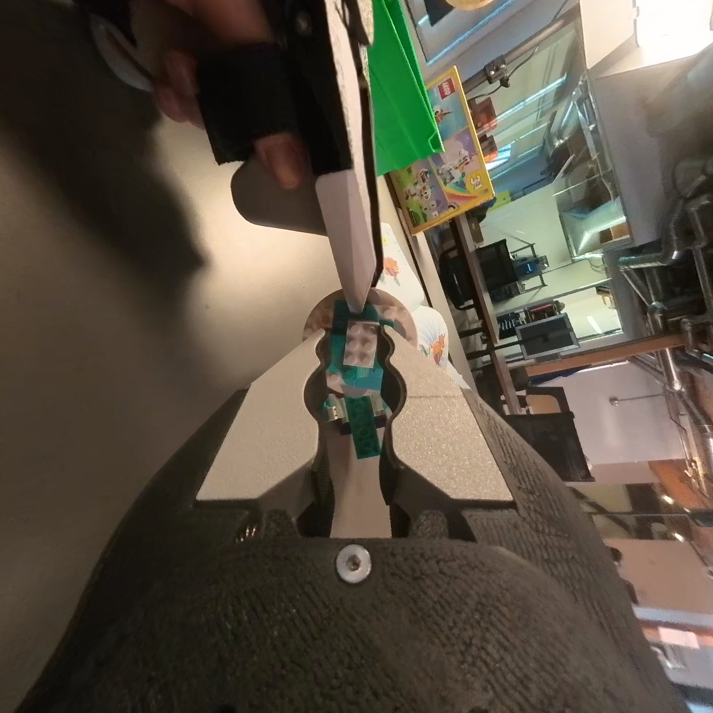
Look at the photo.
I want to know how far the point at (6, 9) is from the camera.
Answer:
4.1 in.
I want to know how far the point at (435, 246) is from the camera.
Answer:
188.7 in.
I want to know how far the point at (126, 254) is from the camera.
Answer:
4.6 in.
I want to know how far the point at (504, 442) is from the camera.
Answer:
3.0 in.
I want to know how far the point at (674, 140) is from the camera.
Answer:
133.0 in.
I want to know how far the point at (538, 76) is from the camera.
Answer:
179.0 in.
